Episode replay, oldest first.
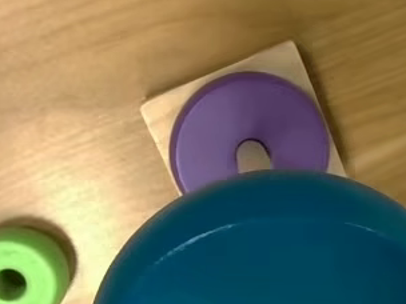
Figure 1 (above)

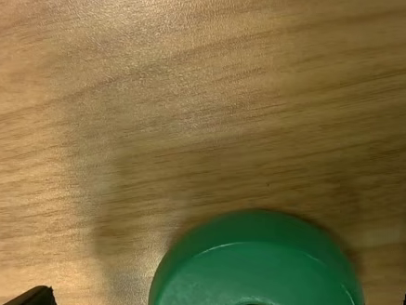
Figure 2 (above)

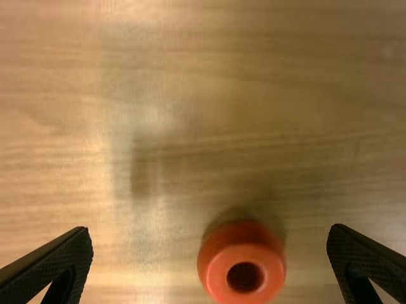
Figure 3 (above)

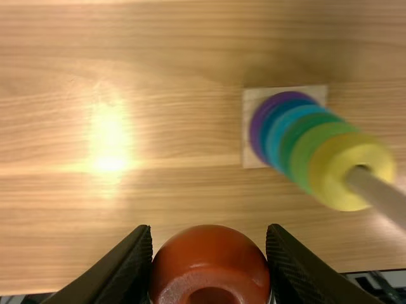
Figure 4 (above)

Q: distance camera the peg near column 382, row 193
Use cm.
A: About 12.0 cm from the camera.
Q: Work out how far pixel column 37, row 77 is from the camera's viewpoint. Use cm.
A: Around 24.2 cm.
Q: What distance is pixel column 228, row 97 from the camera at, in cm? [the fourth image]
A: Its depth is about 26.1 cm.
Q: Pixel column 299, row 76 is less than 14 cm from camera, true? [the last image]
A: Nope
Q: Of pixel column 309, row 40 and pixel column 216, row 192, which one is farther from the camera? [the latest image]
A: Probably pixel column 216, row 192.
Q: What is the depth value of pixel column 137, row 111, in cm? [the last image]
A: Estimated at 25.9 cm.
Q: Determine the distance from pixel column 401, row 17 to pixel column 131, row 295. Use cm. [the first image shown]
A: About 24.5 cm.
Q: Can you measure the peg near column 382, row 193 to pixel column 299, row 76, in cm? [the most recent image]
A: About 17.1 cm, straight-line.
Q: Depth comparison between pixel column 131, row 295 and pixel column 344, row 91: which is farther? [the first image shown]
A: Pixel column 344, row 91.
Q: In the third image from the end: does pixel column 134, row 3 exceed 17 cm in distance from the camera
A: Nope
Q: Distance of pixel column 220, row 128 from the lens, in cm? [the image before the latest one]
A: 11.6 cm or so.
